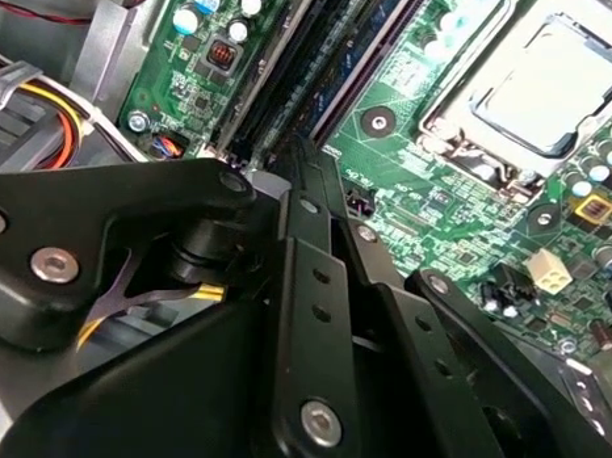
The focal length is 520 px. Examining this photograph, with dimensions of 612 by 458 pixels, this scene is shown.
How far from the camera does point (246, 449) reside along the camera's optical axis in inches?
2.58

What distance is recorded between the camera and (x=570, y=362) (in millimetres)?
248

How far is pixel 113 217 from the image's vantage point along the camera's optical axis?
0.087m

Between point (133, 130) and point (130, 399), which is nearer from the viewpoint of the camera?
point (130, 399)

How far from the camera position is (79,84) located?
7.04 inches

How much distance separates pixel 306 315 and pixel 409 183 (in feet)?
0.400

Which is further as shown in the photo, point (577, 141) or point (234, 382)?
point (577, 141)

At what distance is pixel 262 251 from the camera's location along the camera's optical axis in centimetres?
11.5

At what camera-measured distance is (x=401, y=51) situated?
0.547 feet

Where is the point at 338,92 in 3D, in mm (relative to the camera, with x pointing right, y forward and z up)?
(10, 169, 45)

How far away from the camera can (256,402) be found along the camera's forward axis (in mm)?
70

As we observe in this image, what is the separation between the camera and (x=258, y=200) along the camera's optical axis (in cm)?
12.7

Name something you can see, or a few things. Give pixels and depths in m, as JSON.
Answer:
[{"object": "silver processor socket", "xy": [550, 89], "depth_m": 0.168}]

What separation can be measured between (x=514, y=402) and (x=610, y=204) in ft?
0.382

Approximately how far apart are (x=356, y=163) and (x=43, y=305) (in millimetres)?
139

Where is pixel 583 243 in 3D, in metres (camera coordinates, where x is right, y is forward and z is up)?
(0.107, 0.209, -0.005)

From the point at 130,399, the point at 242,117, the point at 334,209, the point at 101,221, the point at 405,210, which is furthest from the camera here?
the point at 405,210
